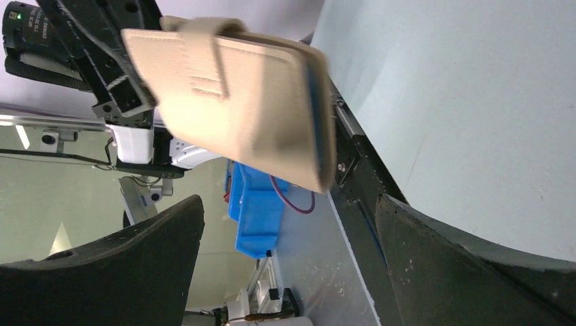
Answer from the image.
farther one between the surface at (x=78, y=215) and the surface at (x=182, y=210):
the surface at (x=78, y=215)
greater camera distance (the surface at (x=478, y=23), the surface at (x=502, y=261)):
the surface at (x=478, y=23)
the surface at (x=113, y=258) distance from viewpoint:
0.072 meters
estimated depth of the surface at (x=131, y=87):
0.218 meters
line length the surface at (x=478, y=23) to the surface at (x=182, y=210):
0.311 meters
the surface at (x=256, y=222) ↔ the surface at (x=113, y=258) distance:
0.692 meters
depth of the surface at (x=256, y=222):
0.751 meters
